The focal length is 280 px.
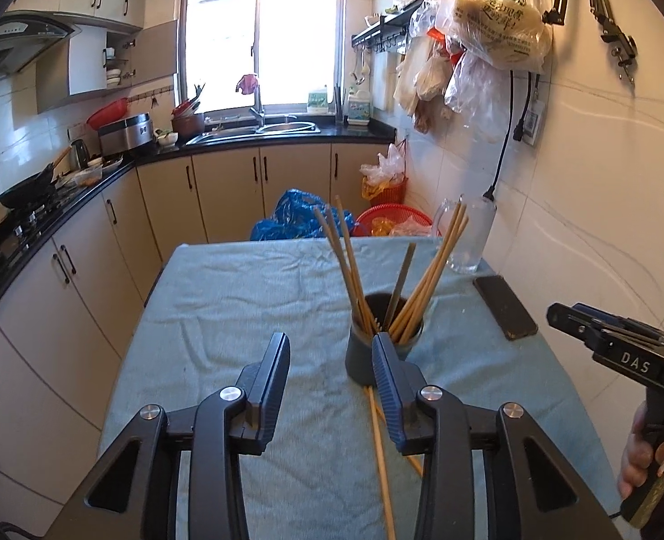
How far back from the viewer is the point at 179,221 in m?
1.43

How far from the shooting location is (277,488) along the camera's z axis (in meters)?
0.22

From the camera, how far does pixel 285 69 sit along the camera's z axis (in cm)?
153.4

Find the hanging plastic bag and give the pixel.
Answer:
(501,13)

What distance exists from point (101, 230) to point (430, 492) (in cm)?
137.7

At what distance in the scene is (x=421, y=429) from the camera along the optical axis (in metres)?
0.07

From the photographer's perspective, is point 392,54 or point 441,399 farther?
point 392,54

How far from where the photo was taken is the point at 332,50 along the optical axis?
1497 mm

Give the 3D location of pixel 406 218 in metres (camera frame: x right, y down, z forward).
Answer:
(0.283, -0.197, 1.015)

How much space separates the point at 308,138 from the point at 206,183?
59.4 centimetres

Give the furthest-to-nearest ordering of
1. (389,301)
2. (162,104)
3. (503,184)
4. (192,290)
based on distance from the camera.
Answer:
(162,104) → (503,184) → (192,290) → (389,301)

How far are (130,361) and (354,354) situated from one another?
0.34 meters

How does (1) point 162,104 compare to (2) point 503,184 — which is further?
(1) point 162,104

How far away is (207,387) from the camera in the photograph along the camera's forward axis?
315mm

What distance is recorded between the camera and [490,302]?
1.501ft

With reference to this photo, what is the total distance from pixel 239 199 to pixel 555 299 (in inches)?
57.41

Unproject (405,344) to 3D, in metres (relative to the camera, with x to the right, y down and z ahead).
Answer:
(0.077, 0.078, 0.278)

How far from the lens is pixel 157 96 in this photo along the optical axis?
4.445 feet
